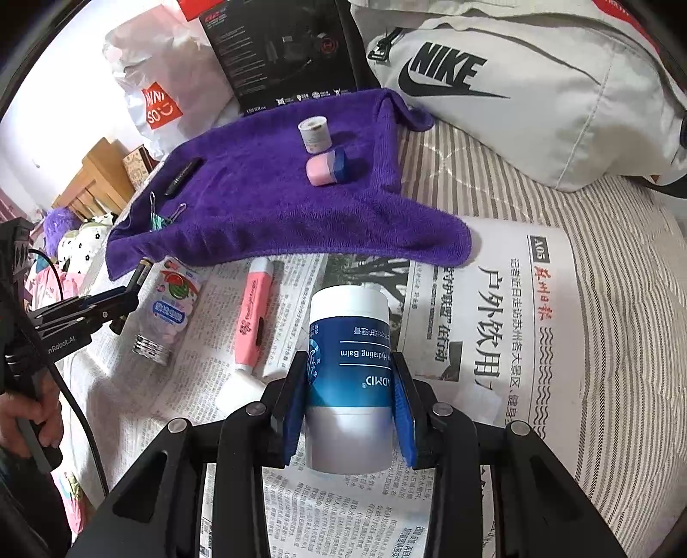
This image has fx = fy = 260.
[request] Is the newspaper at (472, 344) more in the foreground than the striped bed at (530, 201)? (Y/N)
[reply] Y.
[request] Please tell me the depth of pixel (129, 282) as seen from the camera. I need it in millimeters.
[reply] ~182 millimeters.
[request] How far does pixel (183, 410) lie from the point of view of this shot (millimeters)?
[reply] ~142 millimeters.
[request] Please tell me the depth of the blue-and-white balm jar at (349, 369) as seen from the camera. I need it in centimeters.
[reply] ~9.5 centimeters.
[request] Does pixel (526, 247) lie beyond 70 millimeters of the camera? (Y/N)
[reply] Y.
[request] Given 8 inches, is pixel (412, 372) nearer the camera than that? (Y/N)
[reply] Y.
